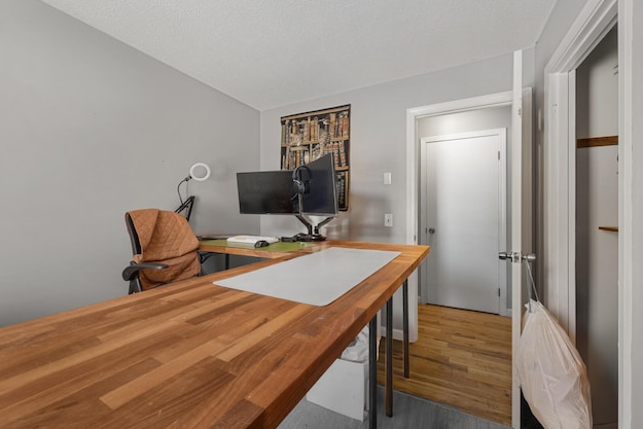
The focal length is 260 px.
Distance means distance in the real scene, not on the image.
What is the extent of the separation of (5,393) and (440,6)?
2.10 m

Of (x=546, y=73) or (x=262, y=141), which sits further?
(x=262, y=141)

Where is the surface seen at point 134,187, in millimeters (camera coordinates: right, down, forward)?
(-1357, -194, 1857)

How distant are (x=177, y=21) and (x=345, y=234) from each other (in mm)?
2019

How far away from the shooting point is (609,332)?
1.29 meters

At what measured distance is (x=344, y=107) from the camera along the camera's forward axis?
2.52 meters

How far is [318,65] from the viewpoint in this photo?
82.3 inches

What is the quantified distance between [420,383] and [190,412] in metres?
1.84

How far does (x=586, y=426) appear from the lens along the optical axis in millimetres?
1052

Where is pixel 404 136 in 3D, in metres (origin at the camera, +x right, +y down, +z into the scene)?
(0.72, -0.68, 2.27)

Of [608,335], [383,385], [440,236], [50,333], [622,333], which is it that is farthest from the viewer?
[440,236]

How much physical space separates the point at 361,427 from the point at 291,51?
2411mm

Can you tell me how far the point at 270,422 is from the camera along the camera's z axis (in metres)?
0.30

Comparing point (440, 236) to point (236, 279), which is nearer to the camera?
point (236, 279)

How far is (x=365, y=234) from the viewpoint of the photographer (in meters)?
2.45

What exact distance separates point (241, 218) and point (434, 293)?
2.35 metres

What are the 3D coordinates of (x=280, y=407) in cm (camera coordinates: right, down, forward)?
(-5, 23, 31)

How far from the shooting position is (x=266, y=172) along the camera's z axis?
6.85 feet

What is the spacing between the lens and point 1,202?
51.5 inches

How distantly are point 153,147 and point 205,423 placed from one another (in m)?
2.18

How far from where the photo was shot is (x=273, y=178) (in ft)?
6.84

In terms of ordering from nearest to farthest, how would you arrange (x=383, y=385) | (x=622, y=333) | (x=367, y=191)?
1. (x=622, y=333)
2. (x=383, y=385)
3. (x=367, y=191)
